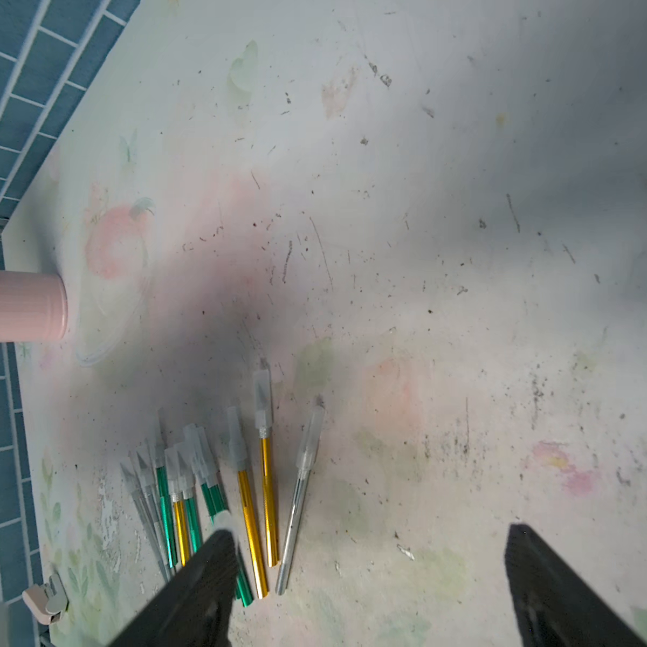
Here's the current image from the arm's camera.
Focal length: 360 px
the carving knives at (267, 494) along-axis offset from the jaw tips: 136 mm
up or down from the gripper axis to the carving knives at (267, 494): Down
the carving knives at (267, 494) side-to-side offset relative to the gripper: Left: 73 mm
